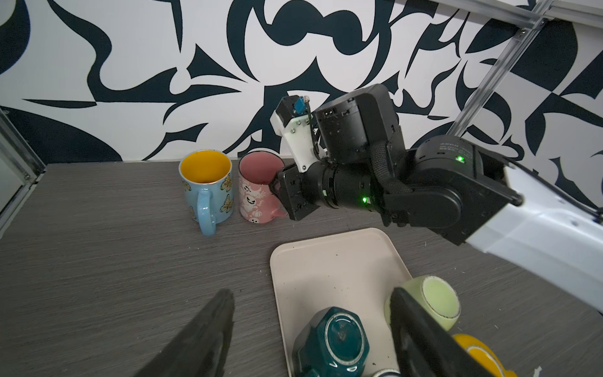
distance camera to the upside-down light green mug at (435, 301) - 30.2cm
3D dist the upside-down teal mug at (333, 337) to the upside-down light green mug at (435, 301) - 16.5cm
camera distance the point at (204, 278) minus the upside-down teal mug at (333, 337) - 12.6cm
farther from lens, the point at (272, 274) or the point at (360, 95) - the point at (272, 274)
the point at (537, 69) depth (from camera) - 55.5cm
the point at (57, 77) vs the point at (471, 222) closest - the point at (471, 222)
